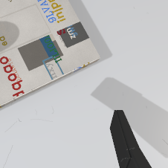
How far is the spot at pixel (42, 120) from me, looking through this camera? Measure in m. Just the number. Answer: 0.20
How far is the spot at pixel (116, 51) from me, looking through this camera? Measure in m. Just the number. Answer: 0.23
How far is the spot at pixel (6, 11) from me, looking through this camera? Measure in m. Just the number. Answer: 0.20
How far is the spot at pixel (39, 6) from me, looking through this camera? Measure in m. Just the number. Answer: 0.21
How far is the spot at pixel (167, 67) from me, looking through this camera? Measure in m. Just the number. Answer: 0.24
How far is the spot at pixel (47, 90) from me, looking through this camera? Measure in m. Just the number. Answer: 0.21
